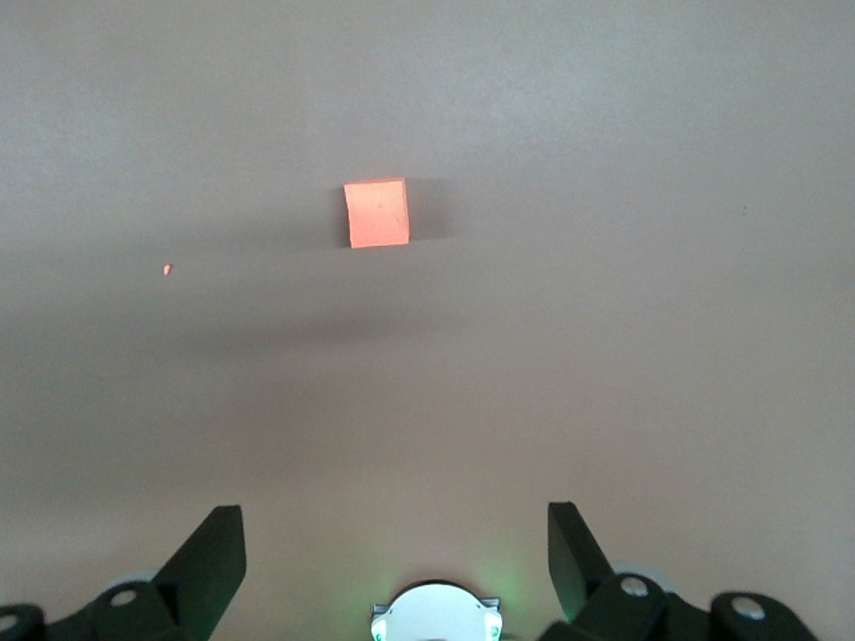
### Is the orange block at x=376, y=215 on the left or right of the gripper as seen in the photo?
left

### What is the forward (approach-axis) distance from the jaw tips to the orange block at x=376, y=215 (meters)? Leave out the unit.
0.364

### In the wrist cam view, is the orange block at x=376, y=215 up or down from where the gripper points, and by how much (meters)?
up by 0.124

